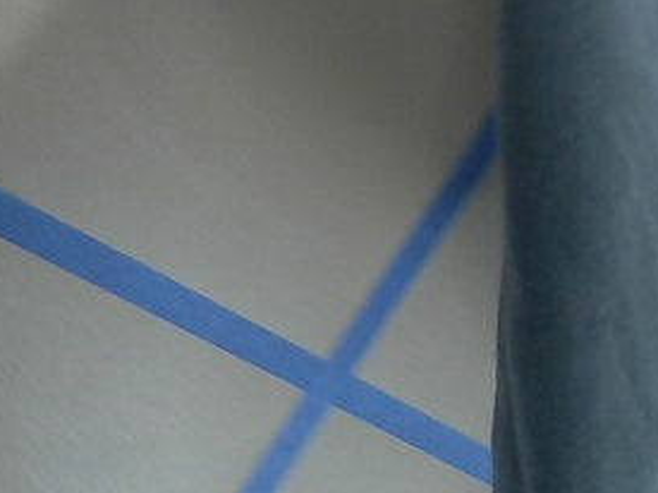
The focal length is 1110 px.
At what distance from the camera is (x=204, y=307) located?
296 millimetres

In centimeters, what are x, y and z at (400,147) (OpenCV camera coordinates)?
(2.0, -2.7, 30.5)

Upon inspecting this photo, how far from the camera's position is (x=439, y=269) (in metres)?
0.32

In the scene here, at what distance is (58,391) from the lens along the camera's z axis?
290mm

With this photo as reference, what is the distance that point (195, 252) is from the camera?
292 millimetres

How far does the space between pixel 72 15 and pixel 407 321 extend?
12.4 centimetres

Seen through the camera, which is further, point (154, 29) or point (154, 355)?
point (154, 355)

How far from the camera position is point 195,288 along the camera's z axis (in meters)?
0.29

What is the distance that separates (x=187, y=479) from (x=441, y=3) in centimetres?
14.4

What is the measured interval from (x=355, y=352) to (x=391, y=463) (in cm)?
3.9

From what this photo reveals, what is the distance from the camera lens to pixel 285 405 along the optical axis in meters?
0.32

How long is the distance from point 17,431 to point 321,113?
0.352 ft

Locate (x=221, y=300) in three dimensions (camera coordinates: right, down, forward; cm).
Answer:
(-2.7, 1.4, 29.9)

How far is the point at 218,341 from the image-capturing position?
0.987ft

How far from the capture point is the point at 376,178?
305mm

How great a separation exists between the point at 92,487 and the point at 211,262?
0.06 meters

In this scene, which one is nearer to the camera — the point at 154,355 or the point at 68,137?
the point at 68,137

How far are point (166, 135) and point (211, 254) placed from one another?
0.111 feet

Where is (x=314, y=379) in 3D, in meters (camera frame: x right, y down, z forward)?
(-0.003, 0.036, 0.316)

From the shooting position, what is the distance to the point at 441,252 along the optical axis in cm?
31.9
